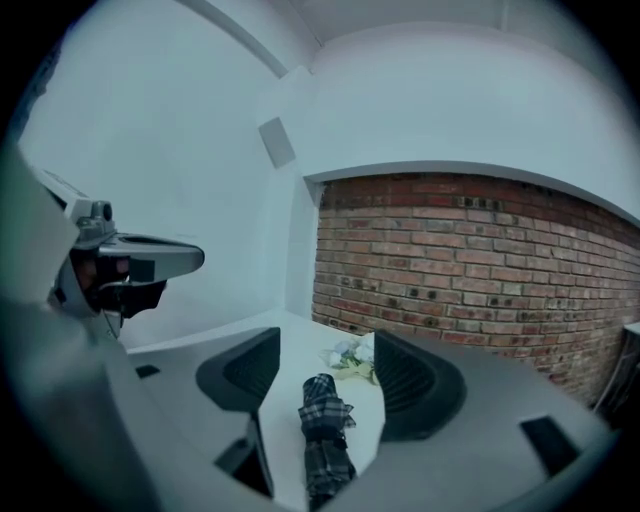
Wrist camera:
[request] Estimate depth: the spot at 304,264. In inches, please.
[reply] 30.2
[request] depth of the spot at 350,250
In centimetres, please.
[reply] 72.8
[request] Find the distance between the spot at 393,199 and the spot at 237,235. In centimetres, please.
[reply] 71.7
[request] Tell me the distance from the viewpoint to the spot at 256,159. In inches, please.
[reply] 24.4
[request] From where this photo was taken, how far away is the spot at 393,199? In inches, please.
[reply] 25.2
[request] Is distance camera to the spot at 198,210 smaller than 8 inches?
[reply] No
